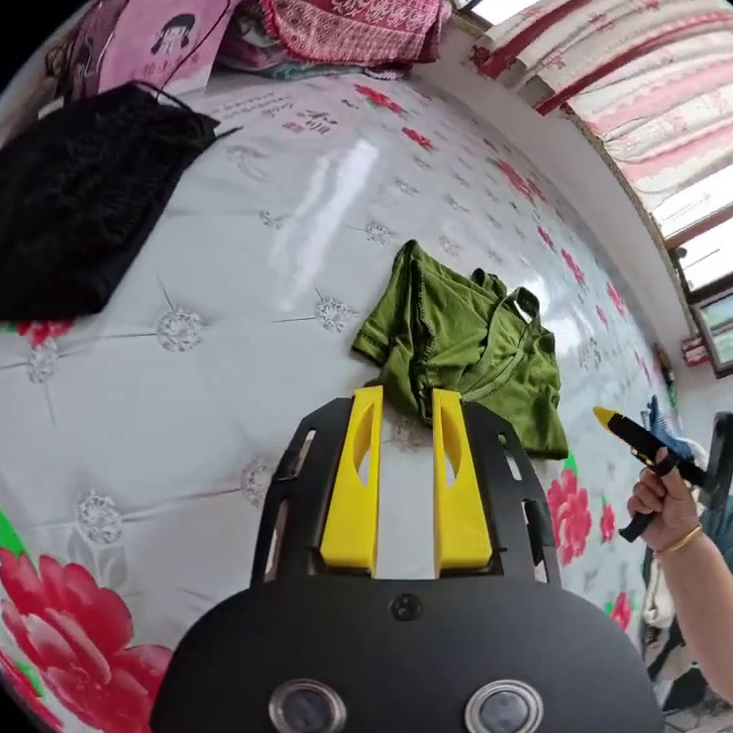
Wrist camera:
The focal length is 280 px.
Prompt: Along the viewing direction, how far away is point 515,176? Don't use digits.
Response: Seventy-eight centimetres.

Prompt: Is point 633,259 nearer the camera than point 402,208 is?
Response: No.

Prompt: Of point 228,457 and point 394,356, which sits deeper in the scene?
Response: Point 394,356.

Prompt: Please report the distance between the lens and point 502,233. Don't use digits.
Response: Forty-eight centimetres.

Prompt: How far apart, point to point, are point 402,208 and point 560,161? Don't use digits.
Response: One hundred twenty-six centimetres.

